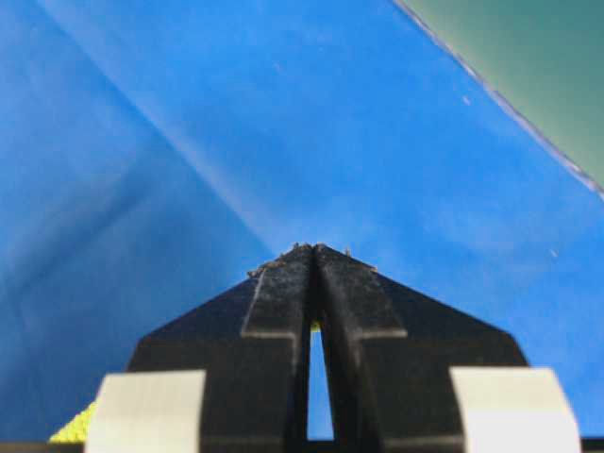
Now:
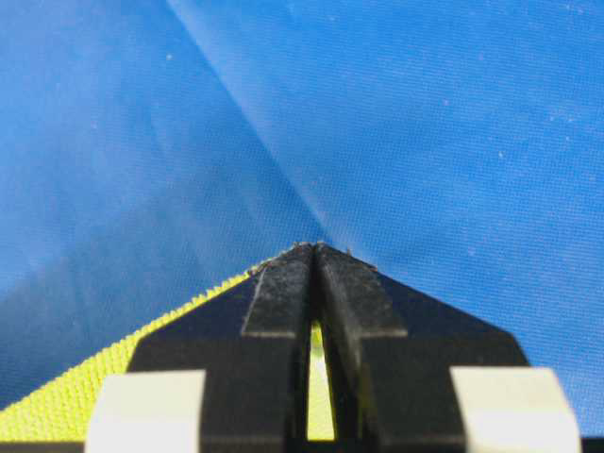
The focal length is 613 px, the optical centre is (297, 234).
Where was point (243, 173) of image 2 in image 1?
[91, 92]
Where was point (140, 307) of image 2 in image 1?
[23, 197]
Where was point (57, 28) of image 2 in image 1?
out of view
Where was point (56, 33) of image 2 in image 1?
out of view
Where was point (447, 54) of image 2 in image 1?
out of view
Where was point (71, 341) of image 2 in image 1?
out of view
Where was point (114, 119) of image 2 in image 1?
out of view
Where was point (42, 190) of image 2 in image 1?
out of view
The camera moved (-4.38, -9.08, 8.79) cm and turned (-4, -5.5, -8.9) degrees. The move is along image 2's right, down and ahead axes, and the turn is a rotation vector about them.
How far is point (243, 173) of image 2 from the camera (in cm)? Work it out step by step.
Match in image 1: (91, 92)
Lens distortion: small
Without the rotation = (91, 92) rotated by (4, 5.5, 8.9) degrees = (178, 25)
Disparity in y = 25 - 173 = -148 px
Pixels from centre = 25 - 234 = -209 px
Depth = (focal length * move down - pixels from centre * move ahead) / disparity = (613 * (-9.08) - (-209) * 8.79) / (-148) = (-5566.04 - (-1837.11)) / (-148) = -3728.93 / (-148) = 25.2 cm
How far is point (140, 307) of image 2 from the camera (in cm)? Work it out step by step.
Match in image 1: (23, 197)
Lens distortion: small
Without the rotation = (23, 197) rotated by (4, 5.5, 8.9) degrees = (101, 120)
Disparity in y = 120 - 307 = -187 px
Pixels from centre = 120 - 234 = -114 px
Depth = (focal length * move down - pixels from centre * move ahead) / disparity = (613 * (-9.08) - (-114) * 8.79) / (-187) = (-5566.04 - (-1002.06)) / (-187) = -4563.98 / (-187) = 24.4 cm
